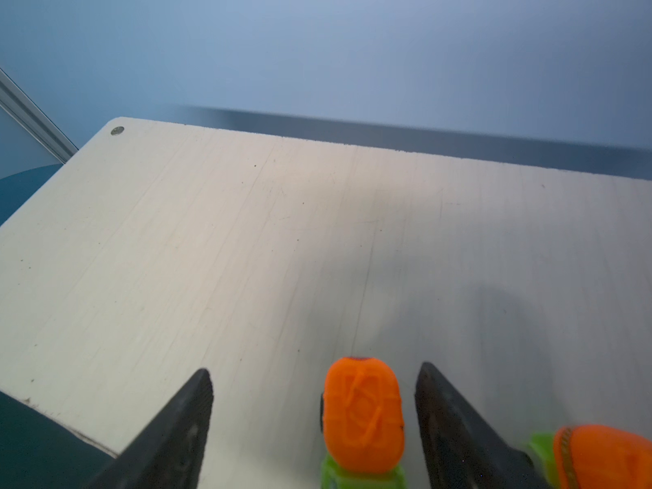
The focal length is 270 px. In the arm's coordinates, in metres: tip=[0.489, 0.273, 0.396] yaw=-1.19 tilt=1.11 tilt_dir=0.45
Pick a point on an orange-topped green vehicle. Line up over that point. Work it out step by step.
Orange-topped green vehicle: pixel (362, 415)
Where the gripper would land: (311, 393)
Offset right in the picture: about 0.019 m
Offset up in the picture: about -0.010 m
Picture right, in the arm's axes = (cos(yaw), sin(yaw)) = (cos(-1.19), sin(-1.19)) = (0.372, -0.928)
Picture up, in the arm's axes = (-sin(yaw), cos(yaw)) = (0.928, 0.372)
Move = offset right * picture right + offset up * picture up = 0.019 * (0.372, -0.928) + (-0.010) * (0.928, 0.372) = (-0.002, -0.021) m
Target = tip + move = (0.489, 0.273) + (-0.002, -0.021) = (0.487, 0.252) m
Length of the move = sqrt((-0.002)^2 + (-0.021)^2) = 0.021 m
Lined up to begin with (within 0.02 m)? 0.021 >= 0.02, so no
